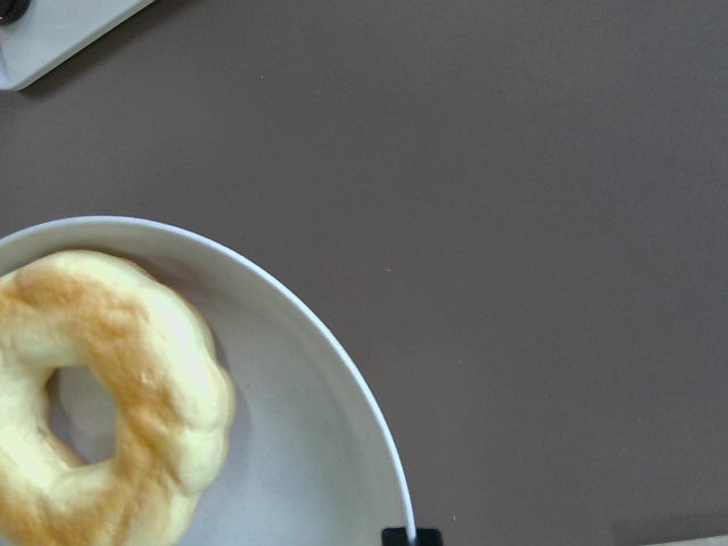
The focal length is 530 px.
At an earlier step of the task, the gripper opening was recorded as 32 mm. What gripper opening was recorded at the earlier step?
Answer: 32 mm
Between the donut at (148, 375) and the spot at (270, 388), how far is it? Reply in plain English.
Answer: Measured point to point, the spot at (270, 388) and the donut at (148, 375) are 4.6cm apart.
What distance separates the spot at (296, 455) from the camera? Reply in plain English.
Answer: From the lens, the spot at (296, 455) is about 19.6cm away.
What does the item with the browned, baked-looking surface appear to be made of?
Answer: Bread or dough, possibly imitation
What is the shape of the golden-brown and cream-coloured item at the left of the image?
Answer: A ring with bumpy edges
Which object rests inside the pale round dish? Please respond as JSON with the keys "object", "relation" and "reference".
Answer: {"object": "donut", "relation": "in", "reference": "pale round dish"}
